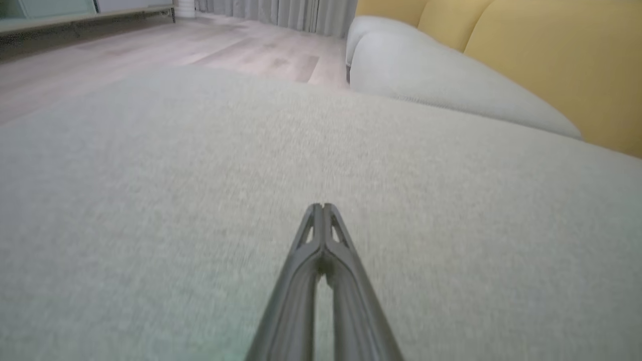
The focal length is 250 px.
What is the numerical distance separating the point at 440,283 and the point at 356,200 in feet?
0.250

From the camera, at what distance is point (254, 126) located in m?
0.243

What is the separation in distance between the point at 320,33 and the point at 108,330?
3.703 meters

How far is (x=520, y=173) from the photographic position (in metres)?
0.243

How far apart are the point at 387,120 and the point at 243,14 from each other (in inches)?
146.51

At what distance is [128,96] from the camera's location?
0.275 meters

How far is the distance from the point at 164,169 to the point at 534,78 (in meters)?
1.183

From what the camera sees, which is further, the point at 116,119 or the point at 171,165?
the point at 116,119

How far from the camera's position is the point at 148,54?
152.7cm

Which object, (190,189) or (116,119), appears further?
(116,119)

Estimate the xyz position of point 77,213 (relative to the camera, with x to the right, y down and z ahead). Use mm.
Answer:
(-150, 20, 144)

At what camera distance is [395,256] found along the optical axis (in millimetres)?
151

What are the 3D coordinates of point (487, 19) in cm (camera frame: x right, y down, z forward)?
(85.2, -82.9, 125.1)

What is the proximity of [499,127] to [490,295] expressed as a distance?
0.948 feet

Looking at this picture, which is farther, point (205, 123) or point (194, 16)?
point (194, 16)

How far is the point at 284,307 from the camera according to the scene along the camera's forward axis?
0.060 meters

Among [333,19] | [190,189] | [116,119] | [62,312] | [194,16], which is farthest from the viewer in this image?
[333,19]

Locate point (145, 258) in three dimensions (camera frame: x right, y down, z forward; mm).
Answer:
(-96, 43, 130)

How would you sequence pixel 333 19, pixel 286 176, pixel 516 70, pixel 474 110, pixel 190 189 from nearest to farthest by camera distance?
pixel 190 189 → pixel 286 176 → pixel 474 110 → pixel 516 70 → pixel 333 19

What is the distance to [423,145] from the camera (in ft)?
0.847

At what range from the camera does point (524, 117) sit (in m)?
0.580

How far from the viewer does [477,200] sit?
0.659 ft

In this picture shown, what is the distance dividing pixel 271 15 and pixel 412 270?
379.5cm
